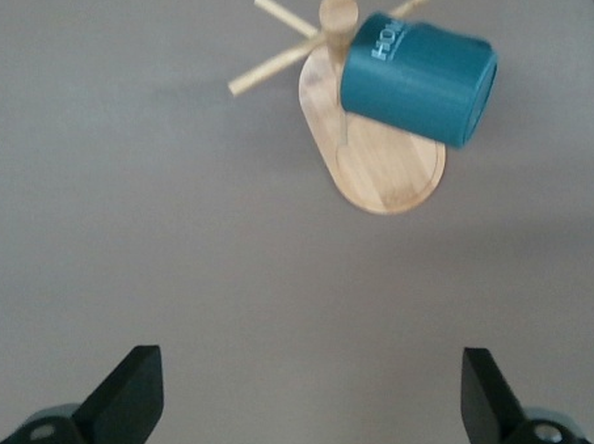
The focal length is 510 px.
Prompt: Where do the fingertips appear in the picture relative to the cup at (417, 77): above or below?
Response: Below

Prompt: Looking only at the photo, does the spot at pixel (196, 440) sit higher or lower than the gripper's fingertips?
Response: Lower

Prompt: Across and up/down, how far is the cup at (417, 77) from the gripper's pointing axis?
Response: Right: 6.1 cm and up: 12.1 cm

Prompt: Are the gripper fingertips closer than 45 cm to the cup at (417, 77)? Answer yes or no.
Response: Yes

